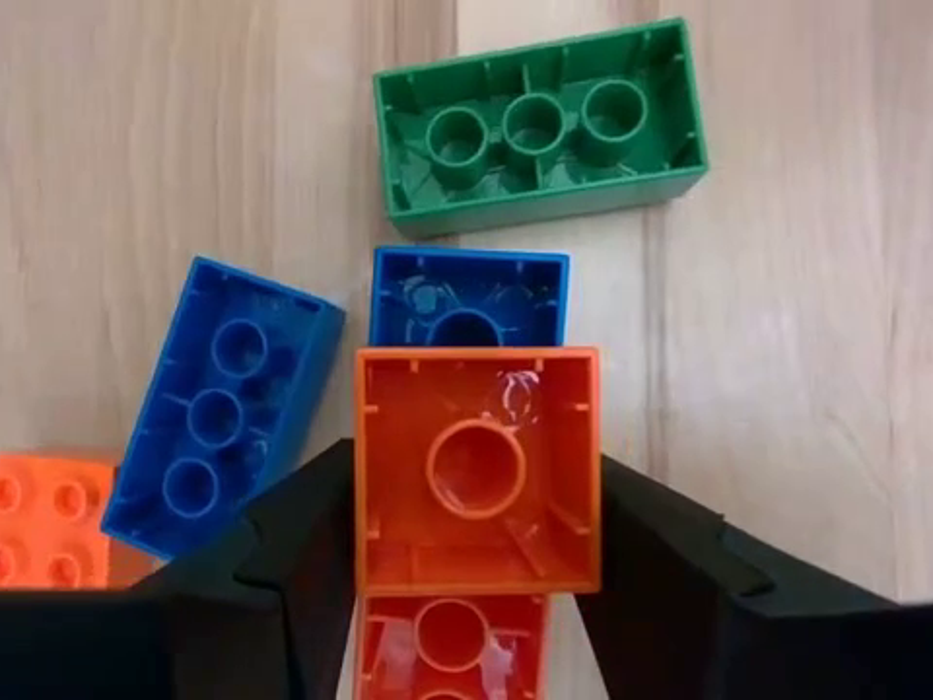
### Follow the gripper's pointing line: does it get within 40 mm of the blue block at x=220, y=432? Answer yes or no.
no

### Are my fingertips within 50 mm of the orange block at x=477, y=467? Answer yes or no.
yes

